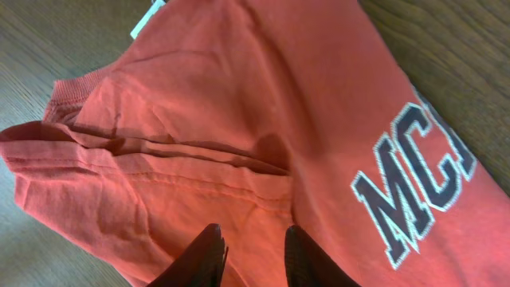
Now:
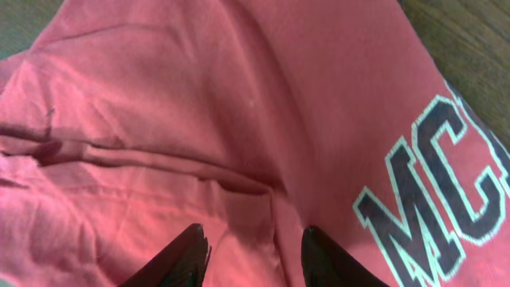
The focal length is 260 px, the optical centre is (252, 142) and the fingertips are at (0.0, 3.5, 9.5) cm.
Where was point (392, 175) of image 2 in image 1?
[379, 161]
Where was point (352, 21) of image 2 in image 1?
[348, 50]
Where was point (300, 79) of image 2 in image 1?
[311, 91]
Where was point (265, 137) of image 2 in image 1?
[284, 134]
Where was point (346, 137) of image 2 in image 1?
[345, 133]
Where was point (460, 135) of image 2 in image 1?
[426, 130]
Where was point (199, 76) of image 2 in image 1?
[234, 88]
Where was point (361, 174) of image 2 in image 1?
[356, 160]
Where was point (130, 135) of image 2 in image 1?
[179, 133]
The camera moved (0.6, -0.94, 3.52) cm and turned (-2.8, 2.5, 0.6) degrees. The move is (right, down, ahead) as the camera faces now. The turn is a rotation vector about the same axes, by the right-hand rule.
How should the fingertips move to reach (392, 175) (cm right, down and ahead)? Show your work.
Same point in image 1: (379, 161)
Lens distortion: small
Without the rotation = (379, 161) rotated by (2.8, -2.5, -0.6) degrees = (365, 147)
Disparity in y = 147 - 175 = -28 px
Pixels from centre = 147 - 142 = 5 px
Depth = (focal length * move down - pixels from centre * move ahead) / disparity = (260 * (-0.94) - 5 * 3.52) / (-28) = (-244.4 - 17.6) / (-28) = -262 / (-28) = 9.4 cm
Right of the camera = (x - centre x) * depth / focal length = (392 - 252) * 9.4 / 260 = 5.1 cm
Down from the camera = (y - centre y) * depth / focal length = (175 - 142) * 9.4 / 260 = 1.2 cm
Offset = (right, down, depth) - fingertips = (5.1, 1.2, 9.4) - (0.0, 3.5, 9.5) = (5.1, -2.3, -0.1) cm
Between the fingers? no
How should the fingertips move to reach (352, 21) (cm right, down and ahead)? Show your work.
Same point in image 1: (348, 50)
Lens distortion: small
Without the rotation = (348, 50) rotated by (2.8, -2.5, -0.6) degrees = (336, 36)
Disparity in x = 336 - 352 = -16 px
Pixels from centre = 336 - 252 = 84 px
Depth = (focal length * move right - pixels from centre * move ahead) / disparity = (260 * 0.6 - 84 * 3.52) / (-16) = (156 - 295.68) / (-16) = -139.68 / (-16) = 8.7 cm
Right of the camera = (x - centre x) * depth / focal length = (352 - 252) * 8.7 / 260 = 3.3 cm
Down from the camera = (y - centre y) * depth / focal length = (21 - 142) * 8.7 / 260 = -4.0 cm
Offset = (right, down, depth) - fingertips = (3.3, -4.0, 8.7) - (0.0, 3.5, 9.5) = (3.3, -7.5, -0.8) cm
Between the fingers? no
